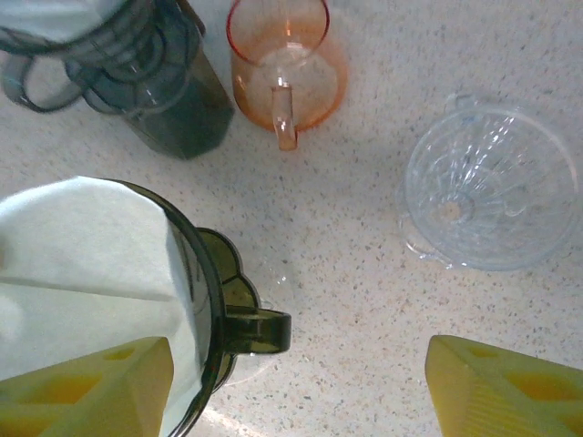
Operator: Tell me how far it is between the surface at (336, 222) and the surface at (117, 229). Roughly is fine. Tell me briefly.
Robot: Close to 20 cm.
Operator: Point to a coffee filter, then give the depth in cm. Answer not visible if you can't see it.
Robot: (82, 246), 14 cm
Operator: Is the surface at (475, 362) or is the surface at (384, 75) the farther one from the camera? Tell me briefly.
Robot: The surface at (384, 75), I'd say.
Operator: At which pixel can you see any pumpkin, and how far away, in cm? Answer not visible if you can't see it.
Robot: not visible
